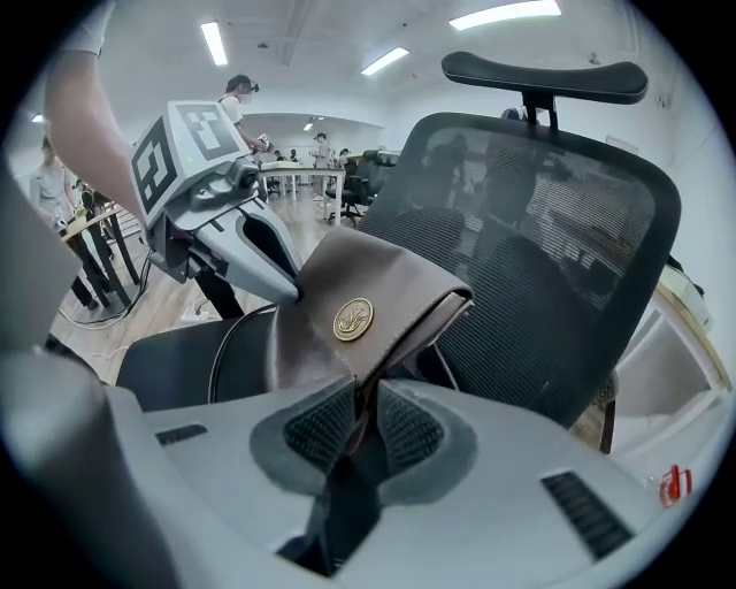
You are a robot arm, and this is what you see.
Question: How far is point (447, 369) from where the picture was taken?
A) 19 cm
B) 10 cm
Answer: A

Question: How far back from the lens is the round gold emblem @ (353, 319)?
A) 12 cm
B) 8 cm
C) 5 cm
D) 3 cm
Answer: A

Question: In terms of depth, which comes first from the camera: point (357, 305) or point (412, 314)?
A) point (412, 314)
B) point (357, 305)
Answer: A

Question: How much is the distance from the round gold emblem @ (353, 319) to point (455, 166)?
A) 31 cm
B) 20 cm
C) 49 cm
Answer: A

